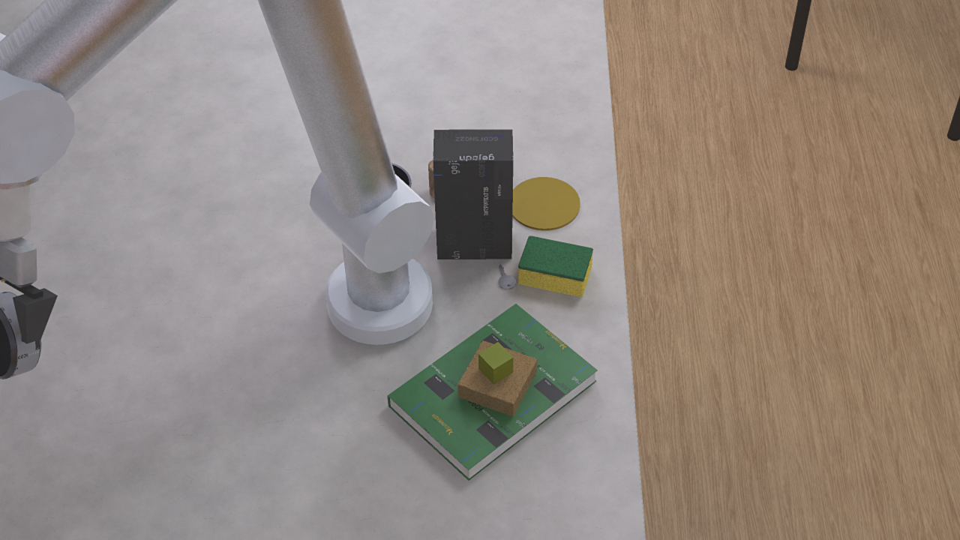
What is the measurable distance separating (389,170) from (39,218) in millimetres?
594

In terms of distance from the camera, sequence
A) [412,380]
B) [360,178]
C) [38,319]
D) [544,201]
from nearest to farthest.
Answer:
[38,319]
[360,178]
[412,380]
[544,201]

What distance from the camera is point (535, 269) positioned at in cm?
186.6

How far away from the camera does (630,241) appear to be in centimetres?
282.6

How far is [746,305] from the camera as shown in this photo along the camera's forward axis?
271.6cm

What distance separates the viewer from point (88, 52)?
1329 millimetres

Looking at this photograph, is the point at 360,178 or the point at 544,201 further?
the point at 544,201

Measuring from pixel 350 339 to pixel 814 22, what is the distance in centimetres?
181.8

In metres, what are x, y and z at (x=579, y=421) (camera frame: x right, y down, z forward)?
(0.121, 0.184, 1.752)

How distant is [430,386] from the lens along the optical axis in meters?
1.761

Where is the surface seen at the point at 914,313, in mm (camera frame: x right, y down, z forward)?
(812, 82, 2700)

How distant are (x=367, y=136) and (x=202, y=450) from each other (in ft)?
1.445

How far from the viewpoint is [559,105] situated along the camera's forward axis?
6.982 feet

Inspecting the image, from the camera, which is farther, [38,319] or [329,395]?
[329,395]

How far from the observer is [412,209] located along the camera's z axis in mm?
1696

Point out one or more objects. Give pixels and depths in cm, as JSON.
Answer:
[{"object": "sponge", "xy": [555, 266], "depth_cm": 186.8}, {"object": "coaster", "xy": [544, 203], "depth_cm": 199.0}]

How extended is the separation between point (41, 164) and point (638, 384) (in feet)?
4.730

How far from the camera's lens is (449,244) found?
6.252ft
